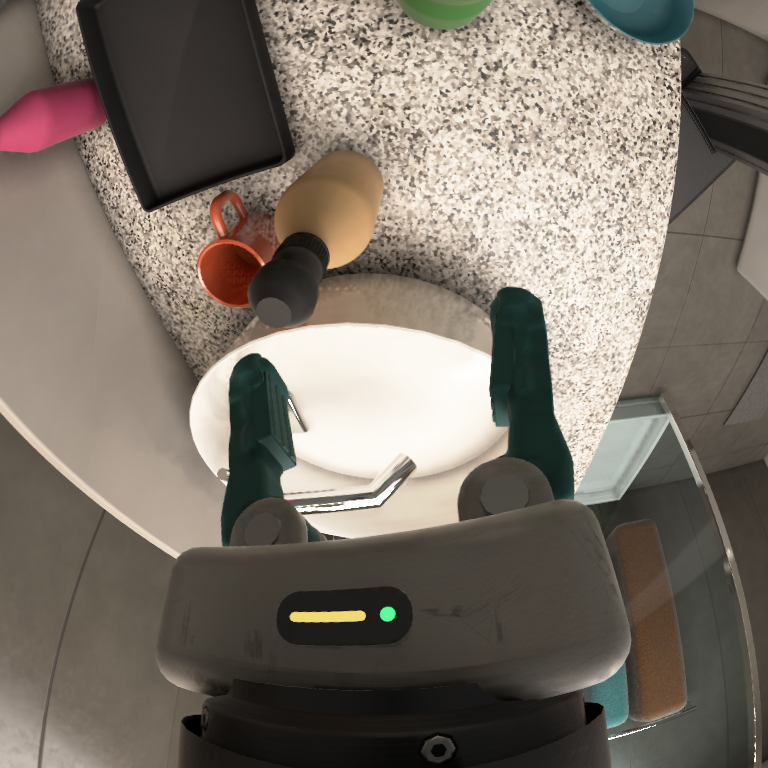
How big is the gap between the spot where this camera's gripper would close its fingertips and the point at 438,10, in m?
0.249

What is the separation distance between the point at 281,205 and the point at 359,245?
6.3 cm

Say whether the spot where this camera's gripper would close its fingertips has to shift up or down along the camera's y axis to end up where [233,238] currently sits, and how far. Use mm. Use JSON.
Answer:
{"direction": "up", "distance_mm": 117}

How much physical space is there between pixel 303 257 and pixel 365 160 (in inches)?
6.59

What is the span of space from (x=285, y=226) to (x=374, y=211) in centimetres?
7.1

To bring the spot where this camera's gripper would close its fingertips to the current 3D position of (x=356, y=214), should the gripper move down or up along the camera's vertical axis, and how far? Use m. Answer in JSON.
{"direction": "up", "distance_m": 0.101}

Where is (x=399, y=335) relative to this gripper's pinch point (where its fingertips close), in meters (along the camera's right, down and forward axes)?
(0.020, -0.047, 0.332)

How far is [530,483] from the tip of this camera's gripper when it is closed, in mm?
73

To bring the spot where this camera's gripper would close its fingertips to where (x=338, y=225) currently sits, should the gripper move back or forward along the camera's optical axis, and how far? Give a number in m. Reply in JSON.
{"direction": "forward", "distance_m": 0.096}

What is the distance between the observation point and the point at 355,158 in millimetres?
280

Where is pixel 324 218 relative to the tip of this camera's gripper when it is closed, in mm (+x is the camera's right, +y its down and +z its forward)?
(-36, -90, 90)

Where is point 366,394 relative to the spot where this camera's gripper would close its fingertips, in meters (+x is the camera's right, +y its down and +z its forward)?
(-0.024, 0.028, 0.412)

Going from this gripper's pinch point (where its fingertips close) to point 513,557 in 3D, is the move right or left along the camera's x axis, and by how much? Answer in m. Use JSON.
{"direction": "right", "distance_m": 0.017}

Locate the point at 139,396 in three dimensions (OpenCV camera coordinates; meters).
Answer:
(-0.322, 0.016, 0.413)

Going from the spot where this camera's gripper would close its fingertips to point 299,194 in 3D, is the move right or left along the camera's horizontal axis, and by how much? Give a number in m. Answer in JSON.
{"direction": "left", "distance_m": 0.055}

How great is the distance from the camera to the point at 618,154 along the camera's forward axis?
272 millimetres

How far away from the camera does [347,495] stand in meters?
0.435

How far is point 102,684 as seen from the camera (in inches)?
20.38

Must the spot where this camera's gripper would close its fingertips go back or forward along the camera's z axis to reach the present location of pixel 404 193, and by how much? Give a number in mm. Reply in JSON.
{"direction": "forward", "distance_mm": 213}

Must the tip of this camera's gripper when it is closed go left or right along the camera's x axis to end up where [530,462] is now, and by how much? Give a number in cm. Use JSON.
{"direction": "right", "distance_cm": 3.0}
